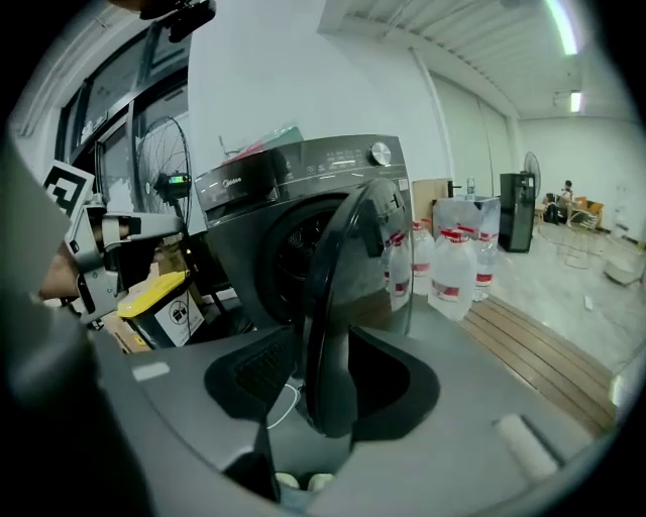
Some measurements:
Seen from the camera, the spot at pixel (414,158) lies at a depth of 113.6 centimetres.
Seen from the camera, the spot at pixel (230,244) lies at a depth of 34.4 centimetres.
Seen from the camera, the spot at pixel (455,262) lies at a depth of 62.1 centimetres.
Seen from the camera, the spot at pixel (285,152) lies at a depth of 31.2 centimetres.
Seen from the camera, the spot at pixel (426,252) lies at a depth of 85.8 centimetres.
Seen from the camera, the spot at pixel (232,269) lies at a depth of 36.1 centimetres.
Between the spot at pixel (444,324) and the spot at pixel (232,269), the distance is 98.1 centimetres.
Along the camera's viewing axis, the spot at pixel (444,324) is 64.1 centimetres out.
